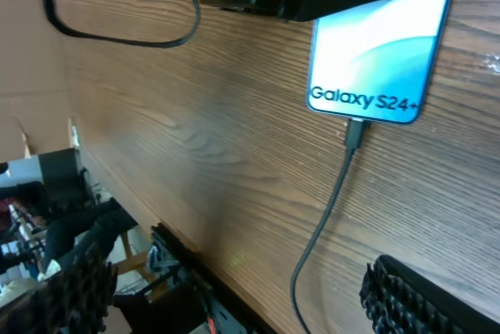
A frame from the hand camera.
The gripper must shift which way to line up with the phone, left or right? right
Along the approach direction, how far must the gripper still advance to reach the phone? [m] Leave out the unit. 0.160
Please tell me if, in the camera image, the end effector must shift up or down to be aimed at the phone. up
